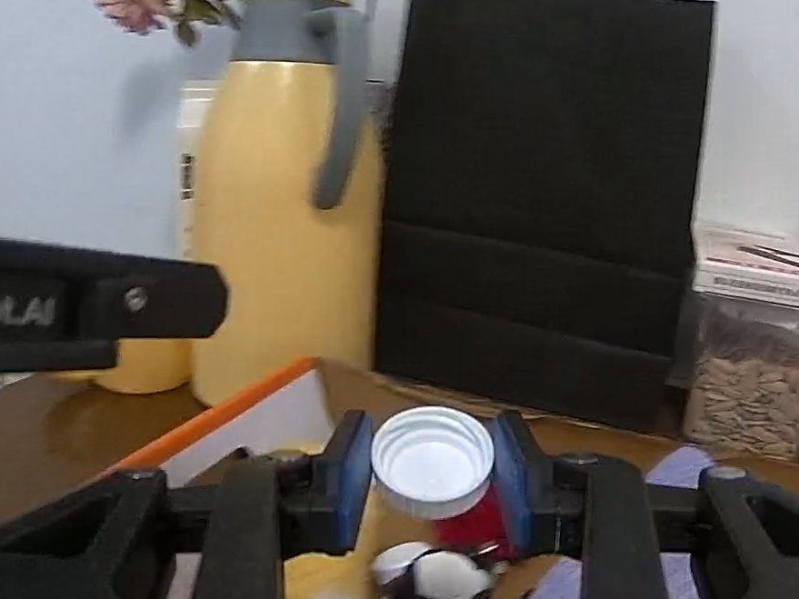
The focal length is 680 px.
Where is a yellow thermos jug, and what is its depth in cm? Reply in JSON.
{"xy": [286, 167], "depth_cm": 42.6}
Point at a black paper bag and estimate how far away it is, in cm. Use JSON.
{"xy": [544, 143], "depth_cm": 50.4}
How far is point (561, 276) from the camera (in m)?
0.51
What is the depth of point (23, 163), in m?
0.92
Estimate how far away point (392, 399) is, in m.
0.40
